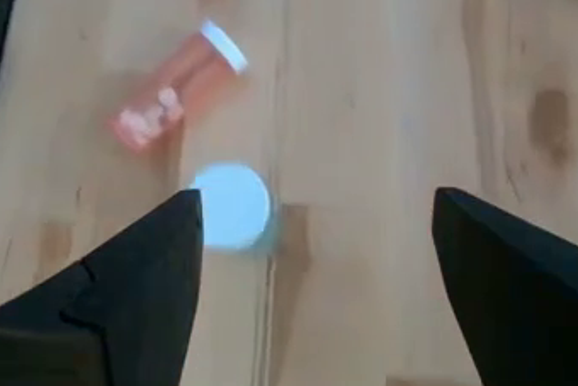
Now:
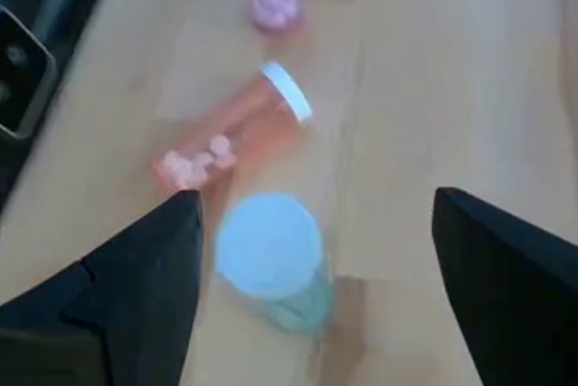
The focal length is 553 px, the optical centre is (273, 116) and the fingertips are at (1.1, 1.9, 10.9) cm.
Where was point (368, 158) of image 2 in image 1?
[300, 99]
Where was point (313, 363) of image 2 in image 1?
[268, 274]
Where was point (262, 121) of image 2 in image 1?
[203, 74]
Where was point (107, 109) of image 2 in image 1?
[55, 67]
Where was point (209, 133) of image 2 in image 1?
[157, 87]
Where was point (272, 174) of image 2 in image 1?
[218, 118]
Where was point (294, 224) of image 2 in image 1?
[251, 193]
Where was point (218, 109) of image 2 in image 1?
[163, 65]
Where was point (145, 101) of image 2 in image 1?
[90, 54]
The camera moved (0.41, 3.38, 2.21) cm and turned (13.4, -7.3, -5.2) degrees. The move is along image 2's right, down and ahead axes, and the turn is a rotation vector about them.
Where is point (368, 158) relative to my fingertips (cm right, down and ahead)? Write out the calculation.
Match in image 1: (300, 99)
Lens distortion: small
With the camera's turn undone = (300, 99) rotated by (-13.4, 7.3, 5.2) degrees = (368, 237)
Disparity in y = 237 - 158 = 79 px
Pixels from centre = 237 - 116 = 121 px
Depth = (focal length · move down - pixels from centre · move ahead) / disparity = (553 · 3.38 - 121 · 2.21) / 79 = (1869.14 - 267.41) / 79 = 1601.73 / 79 = 20.3 cm
Right of the camera = (x - centre x) · depth / focal length = (368 - 273) · 20.3 / 553 = 3.5 cm
Down from the camera = (y - centre y) · depth / focal length = (158 - 116) · 20.3 / 553 = 1.5 cm
Offset = (right, down, depth) - fingertips = (3.5, 1.5, 20.3) - (1.1, 1.9, 10.9) = (2.4, -0.4, 9.4) cm
Is that point where the fingertips would close? no
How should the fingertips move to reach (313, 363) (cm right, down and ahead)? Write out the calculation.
Match in image 1: (268, 274)
Lens distortion: small
With the camera's turn undone = (268, 274) rotated by (-13.4, 7.3, 5.2) degrees = (320, 430)
Disparity in y = 430 - 363 = 67 px
Pixels from centre = 430 - 116 = 314 px
Depth = (focal length · move down - pixels from centre · move ahead) / disparity = (553 · 3.38 - 314 · 2.21) / 67 = (1869.14 - 693.94) / 67 = 1175.2 / 67 = 17.5 cm
Right of the camera = (x - centre x) · depth / focal length = (313 - 273) · 17.5 / 553 = 1.3 cm
Down from the camera = (y - centre y) · depth / focal length = (363 - 116) · 17.5 / 553 = 7.8 cm
Offset = (right, down, depth) - fingertips = (1.3, 7.8, 17.5) - (1.1, 1.9, 10.9) = (0.2, 5.9, 6.6) cm
Is that point where the fingertips would close? no
